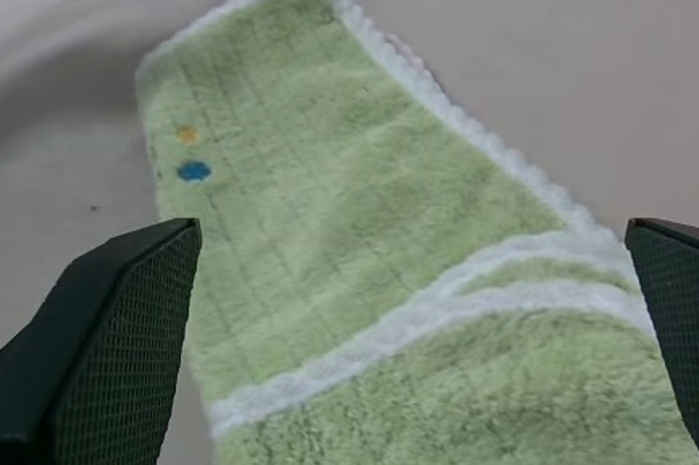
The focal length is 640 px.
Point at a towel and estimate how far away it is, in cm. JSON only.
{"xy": [425, 357], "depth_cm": 16.1}
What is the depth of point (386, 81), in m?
0.262
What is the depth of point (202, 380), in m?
0.181
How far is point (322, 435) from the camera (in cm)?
15.5
